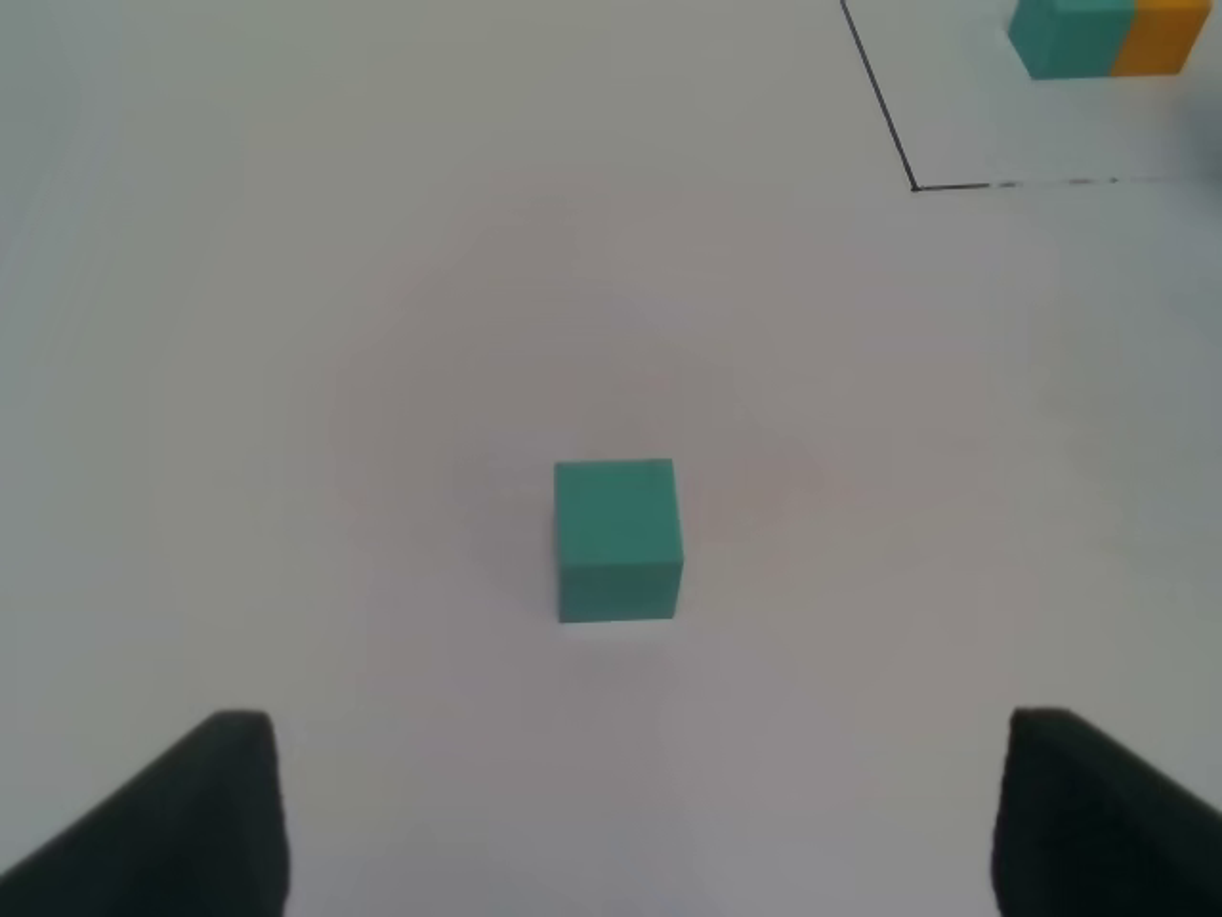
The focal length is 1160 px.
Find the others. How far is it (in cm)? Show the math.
Pixel: (617, 539)
Endpoints: (616, 460), (621, 619)
Apparent size = √((621 - 616)² + (619 - 460)²) = 159 px
Physical size ≈ 4.8 cm
Distance from the camera = focal length × physical size / apparent size = 1160 × 4.8 / 159 = 35.0 cm
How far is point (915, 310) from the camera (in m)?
0.437
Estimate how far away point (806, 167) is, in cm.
48.5
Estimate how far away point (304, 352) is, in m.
0.420
